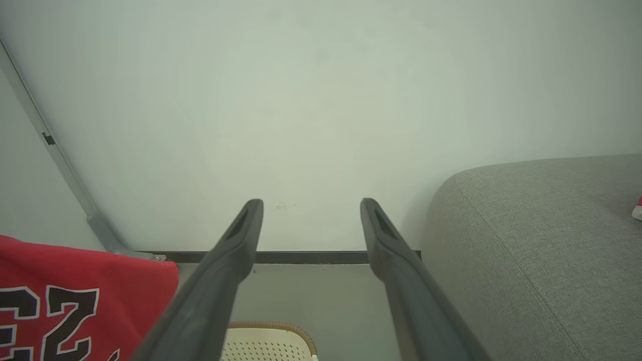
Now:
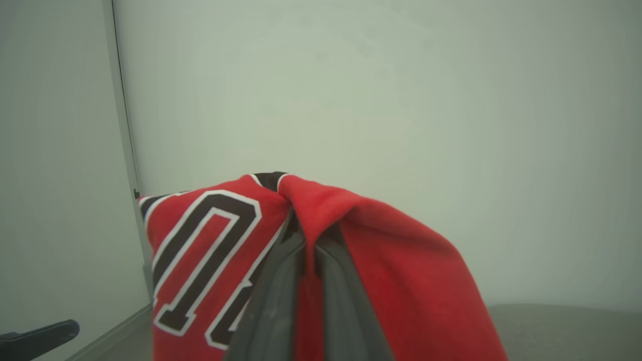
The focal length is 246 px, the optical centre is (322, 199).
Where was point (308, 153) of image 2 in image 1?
[232, 31]
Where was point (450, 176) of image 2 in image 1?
[399, 34]
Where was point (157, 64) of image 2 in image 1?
out of view
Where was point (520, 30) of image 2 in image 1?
out of view
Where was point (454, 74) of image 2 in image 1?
out of view
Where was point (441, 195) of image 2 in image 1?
[392, 60]
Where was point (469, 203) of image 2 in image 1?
[421, 65]
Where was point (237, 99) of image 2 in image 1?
out of view
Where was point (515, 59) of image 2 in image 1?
out of view
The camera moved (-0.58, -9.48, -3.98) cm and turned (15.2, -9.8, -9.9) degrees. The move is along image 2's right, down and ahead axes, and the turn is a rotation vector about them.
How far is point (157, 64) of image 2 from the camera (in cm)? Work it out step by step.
Same point in image 1: out of view, so can't triangulate
Depth ≈ 68.9 cm
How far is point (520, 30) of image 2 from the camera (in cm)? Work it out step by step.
Same point in image 1: out of view, so can't triangulate
Depth ≈ 39.6 cm
